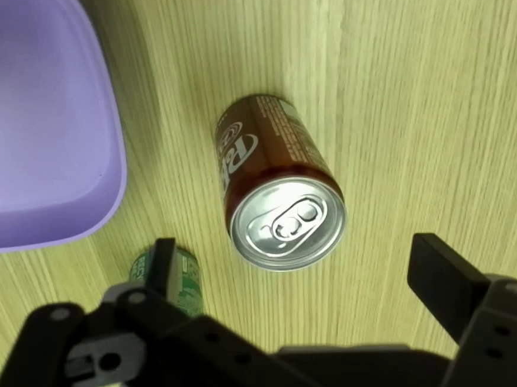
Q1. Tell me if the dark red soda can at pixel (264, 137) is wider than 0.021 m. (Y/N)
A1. Y

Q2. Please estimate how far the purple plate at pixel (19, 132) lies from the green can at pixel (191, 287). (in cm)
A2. about 15.3 cm

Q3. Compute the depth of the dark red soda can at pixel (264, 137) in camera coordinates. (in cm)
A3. about 21.6 cm

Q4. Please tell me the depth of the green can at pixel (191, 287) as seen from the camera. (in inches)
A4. about 11.9 in

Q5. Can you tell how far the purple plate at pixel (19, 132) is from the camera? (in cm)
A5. about 27.6 cm

